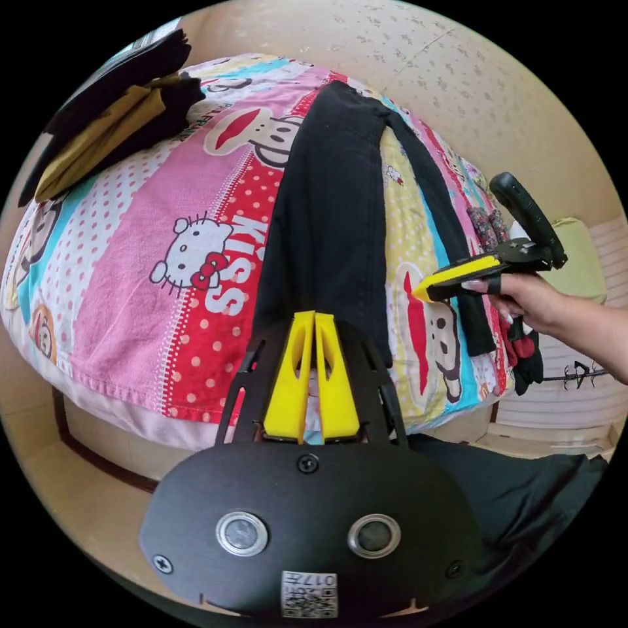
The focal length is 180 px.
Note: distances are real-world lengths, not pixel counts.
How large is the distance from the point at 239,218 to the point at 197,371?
1.059 ft

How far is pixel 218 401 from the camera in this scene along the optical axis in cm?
26.5

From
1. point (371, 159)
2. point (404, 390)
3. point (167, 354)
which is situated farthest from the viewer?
point (371, 159)

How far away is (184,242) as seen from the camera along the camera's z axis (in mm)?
302

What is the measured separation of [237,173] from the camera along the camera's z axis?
0.367 m

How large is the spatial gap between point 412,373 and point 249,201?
0.549 meters

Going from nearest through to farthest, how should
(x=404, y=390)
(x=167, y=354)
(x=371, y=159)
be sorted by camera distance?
(x=167, y=354), (x=404, y=390), (x=371, y=159)

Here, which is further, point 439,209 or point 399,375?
point 439,209

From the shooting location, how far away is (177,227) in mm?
299

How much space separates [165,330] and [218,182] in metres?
0.372

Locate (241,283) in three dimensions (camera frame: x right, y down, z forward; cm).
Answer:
(-14.1, -6.8, 32.3)

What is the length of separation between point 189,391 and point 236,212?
1.233 feet

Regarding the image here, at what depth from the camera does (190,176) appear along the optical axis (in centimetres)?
31.6

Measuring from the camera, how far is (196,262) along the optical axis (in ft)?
0.995

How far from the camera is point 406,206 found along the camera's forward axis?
0.561 m

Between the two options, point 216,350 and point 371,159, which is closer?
point 216,350

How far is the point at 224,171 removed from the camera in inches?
13.92

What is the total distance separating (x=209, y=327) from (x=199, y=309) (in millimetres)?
38

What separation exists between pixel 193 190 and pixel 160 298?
280 mm

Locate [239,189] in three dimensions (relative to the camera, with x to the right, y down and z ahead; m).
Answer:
(-0.193, -0.322, 0.363)

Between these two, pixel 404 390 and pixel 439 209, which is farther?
pixel 439 209

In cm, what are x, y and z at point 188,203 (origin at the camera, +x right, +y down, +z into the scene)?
(-29.9, -26.9, 31.2)

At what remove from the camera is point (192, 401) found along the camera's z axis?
0.249 metres
